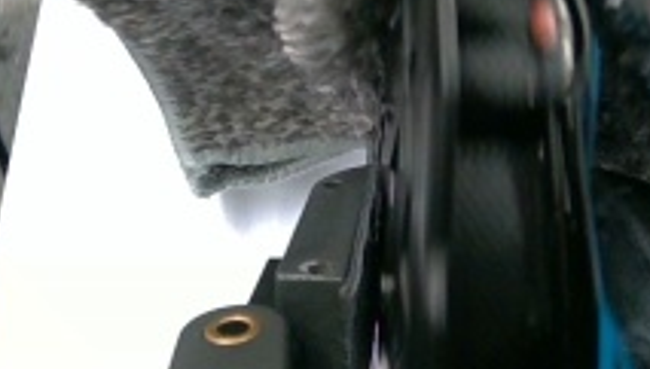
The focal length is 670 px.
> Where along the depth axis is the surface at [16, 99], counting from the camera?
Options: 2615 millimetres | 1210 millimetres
1210 millimetres
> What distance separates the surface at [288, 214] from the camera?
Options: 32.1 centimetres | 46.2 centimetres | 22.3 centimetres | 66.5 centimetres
22.3 centimetres
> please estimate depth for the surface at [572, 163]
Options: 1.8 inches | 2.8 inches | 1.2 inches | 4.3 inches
2.8 inches
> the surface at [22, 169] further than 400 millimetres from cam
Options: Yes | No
No
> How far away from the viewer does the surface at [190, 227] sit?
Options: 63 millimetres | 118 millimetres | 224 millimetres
224 millimetres
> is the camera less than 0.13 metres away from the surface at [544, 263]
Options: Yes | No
Yes
